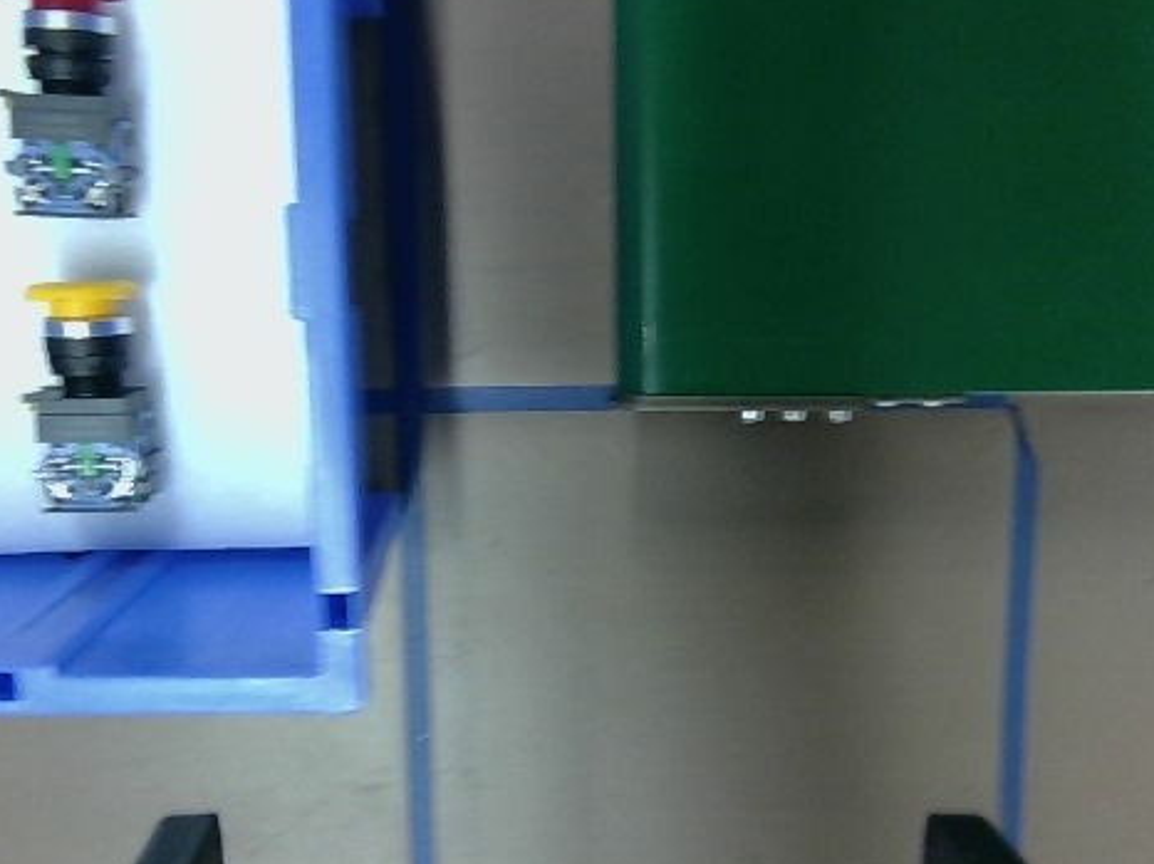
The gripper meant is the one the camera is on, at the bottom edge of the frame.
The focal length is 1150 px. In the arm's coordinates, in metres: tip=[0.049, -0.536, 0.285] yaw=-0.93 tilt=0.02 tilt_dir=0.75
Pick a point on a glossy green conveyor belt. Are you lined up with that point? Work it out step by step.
Glossy green conveyor belt: at (947, 149)
Where the gripper would land: (533, 498)
Error right in the image ≈ 0.134 m
Error up in the image ≈ 0.122 m
Image right, in the arm's axes = (cos(yaw), sin(yaw)) = (cos(-0.93), sin(-0.93)) = (0.598, -0.802)
Image up, in the arm's axes = (-sin(yaw), cos(yaw)) = (0.802, 0.598)
Move = error right × image right + error up × image up = 0.134 × (0.598, -0.802) + 0.122 × (0.802, 0.598) = (0.178, -0.035) m
Goal = tip + move = (0.049, -0.536) + (0.178, -0.035) = (0.227, -0.571) m
Distance to move = √(0.178² + (-0.035)²) = 0.181 m
Lined up (within 0.02 m)? 0.181 ≥ 0.02, so no
